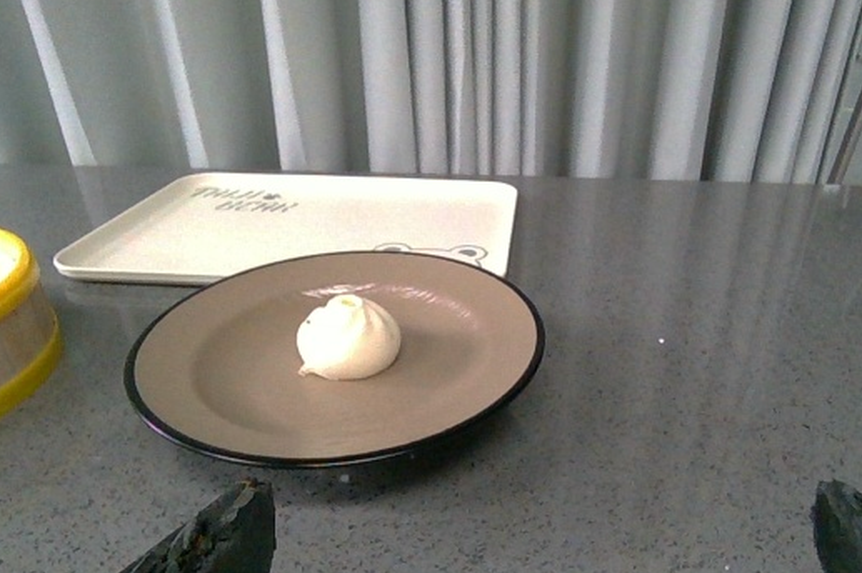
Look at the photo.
left or right from the fingertips to the taupe plate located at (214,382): left
the taupe plate distance along gripper axis (millimeters): 227
